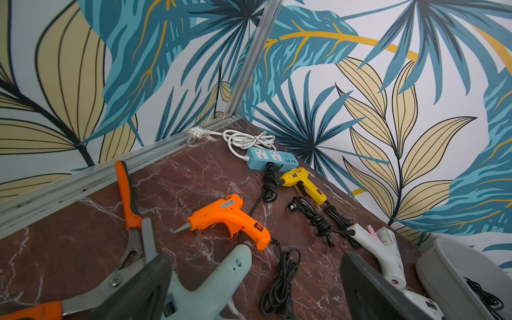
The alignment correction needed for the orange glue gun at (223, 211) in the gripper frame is 2.1 in to the left and 4.7 in down.
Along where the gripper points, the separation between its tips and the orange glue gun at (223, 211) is 6.6 in.
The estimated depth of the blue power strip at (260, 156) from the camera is 18.1 in.
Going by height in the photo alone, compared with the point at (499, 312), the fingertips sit higher.
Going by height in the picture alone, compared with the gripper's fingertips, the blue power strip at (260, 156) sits higher.
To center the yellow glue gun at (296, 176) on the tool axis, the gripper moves 4.3 in to the right and 6.5 in down.
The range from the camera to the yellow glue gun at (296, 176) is 18.8 in.
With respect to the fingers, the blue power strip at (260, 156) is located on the right.
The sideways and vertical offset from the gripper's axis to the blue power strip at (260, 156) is 0.5 in to the right and 4.4 in down.
